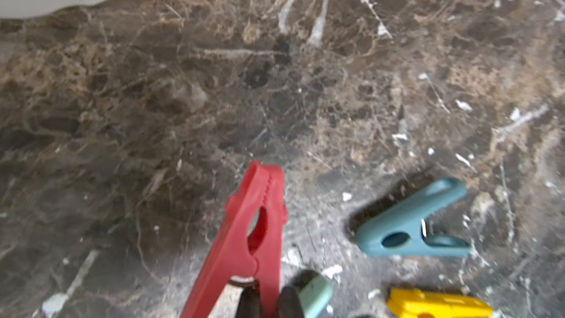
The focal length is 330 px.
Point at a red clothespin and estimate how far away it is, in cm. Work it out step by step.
Pixel: (242, 236)
Edge pixels: (204, 261), (279, 293)
Apparent size = √((279 - 204)² + (293 - 261)²) = 82 px
Real size ≈ 2.2 cm
Depth = focal length × real size / apparent size = 330 × 2.2 / 82 = 8.9 cm
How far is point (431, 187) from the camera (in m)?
0.16
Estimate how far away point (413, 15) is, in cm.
16.6
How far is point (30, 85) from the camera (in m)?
0.12
